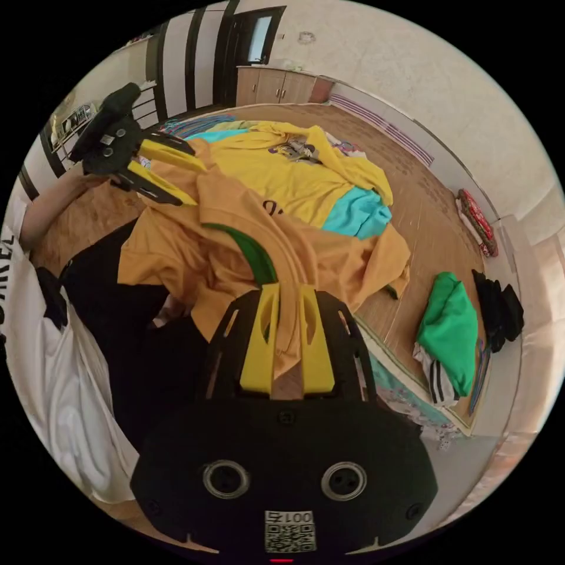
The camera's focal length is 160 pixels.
From where the picture was taken, point column 253, row 371 is about 2.5 inches away.
In the real scene, point column 411, row 320 and point column 424, row 283 are separated by 6.6 inches, point to point.
In the depth comparison of point column 238, row 340 and point column 411, row 320, the closer one is point column 238, row 340.
In camera coordinates, point column 425, row 243 has a depth of 20.0 inches.
